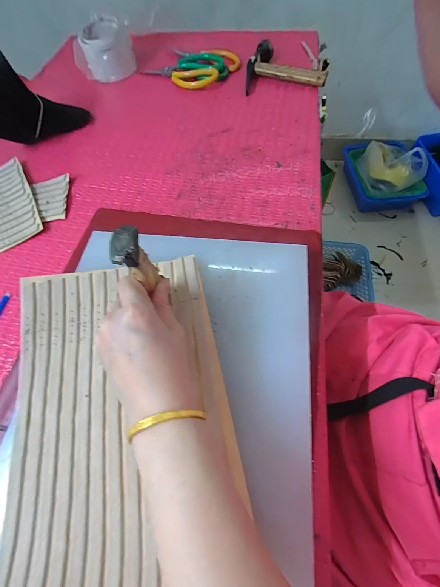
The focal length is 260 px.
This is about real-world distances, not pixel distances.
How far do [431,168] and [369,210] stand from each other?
0.275 m

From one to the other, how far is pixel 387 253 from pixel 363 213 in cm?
24.0

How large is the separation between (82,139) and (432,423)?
0.627 meters

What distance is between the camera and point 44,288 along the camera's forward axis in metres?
0.276

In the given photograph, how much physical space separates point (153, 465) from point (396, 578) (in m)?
0.333

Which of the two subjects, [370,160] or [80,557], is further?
[370,160]

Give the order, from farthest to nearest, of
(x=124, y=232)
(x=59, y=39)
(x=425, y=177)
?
(x=425, y=177) → (x=59, y=39) → (x=124, y=232)

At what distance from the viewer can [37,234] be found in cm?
37.6

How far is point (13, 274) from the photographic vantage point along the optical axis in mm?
353

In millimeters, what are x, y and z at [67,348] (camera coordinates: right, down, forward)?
(-150, 54, 258)

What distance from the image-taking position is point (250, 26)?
3.476 feet

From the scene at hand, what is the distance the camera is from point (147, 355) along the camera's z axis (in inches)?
6.85

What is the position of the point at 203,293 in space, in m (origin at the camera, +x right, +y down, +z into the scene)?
(-0.017, 0.000, 0.279)

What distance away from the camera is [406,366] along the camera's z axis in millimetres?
303

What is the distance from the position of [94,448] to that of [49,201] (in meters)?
0.360

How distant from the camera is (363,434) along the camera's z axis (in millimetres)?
307

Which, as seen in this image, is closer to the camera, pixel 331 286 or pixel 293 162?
pixel 293 162

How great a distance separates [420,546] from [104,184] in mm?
574

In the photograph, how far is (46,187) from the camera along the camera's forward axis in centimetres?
41.4

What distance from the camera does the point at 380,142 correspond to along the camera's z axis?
1.315 metres

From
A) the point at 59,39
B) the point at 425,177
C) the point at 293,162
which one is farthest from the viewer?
the point at 425,177

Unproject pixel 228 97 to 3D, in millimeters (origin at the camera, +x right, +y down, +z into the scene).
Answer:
(16, -379, 506)

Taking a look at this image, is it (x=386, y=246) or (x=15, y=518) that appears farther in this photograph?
(x=386, y=246)
